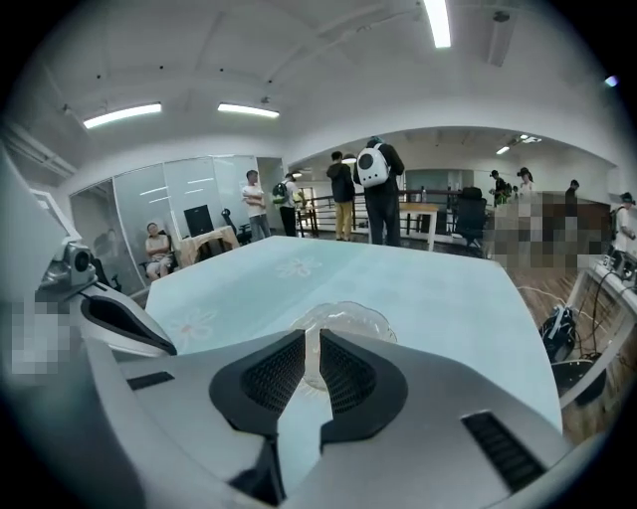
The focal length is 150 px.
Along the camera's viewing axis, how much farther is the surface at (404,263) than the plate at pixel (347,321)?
0.6 ft
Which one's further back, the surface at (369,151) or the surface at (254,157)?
The surface at (254,157)
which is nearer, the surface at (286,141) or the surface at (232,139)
The surface at (232,139)
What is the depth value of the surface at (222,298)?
1.2 ft
